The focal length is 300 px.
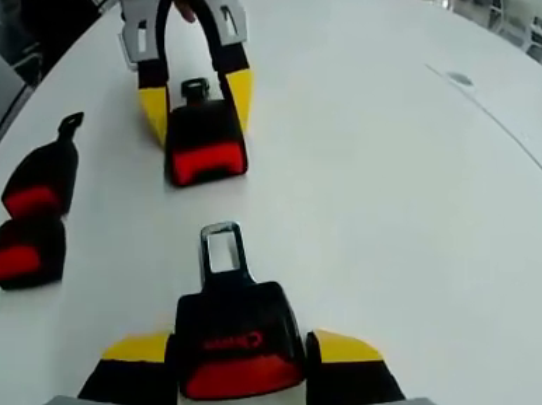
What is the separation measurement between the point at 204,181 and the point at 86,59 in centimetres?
44.7

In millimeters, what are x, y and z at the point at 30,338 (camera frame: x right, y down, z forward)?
(-135, 80, 115)

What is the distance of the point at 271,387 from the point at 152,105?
19.8 centimetres

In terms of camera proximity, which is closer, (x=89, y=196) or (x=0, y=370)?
(x=0, y=370)

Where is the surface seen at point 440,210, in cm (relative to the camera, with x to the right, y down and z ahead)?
(11.6, 0.5, 17.9)

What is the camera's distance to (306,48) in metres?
0.37

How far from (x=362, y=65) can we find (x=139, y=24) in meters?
0.27

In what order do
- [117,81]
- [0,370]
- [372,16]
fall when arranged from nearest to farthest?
[0,370]
[117,81]
[372,16]

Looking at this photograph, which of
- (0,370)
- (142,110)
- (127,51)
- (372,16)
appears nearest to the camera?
(0,370)

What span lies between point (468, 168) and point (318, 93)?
0.523 ft

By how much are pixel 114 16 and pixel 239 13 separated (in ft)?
2.75

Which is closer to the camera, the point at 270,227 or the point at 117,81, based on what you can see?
the point at 270,227

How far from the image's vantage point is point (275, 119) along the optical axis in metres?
0.25

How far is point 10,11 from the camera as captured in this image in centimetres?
143.9

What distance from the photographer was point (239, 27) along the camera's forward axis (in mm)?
205

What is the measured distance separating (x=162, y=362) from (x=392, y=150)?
21.2 cm

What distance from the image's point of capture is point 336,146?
0.730ft

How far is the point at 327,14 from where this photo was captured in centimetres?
53.1

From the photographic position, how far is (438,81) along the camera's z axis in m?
0.32

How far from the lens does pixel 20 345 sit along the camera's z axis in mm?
111

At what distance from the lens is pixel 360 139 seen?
0.23 m

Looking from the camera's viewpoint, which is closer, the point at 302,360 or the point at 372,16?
the point at 302,360

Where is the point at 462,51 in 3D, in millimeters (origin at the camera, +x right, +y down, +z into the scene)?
(394, -296, 445)
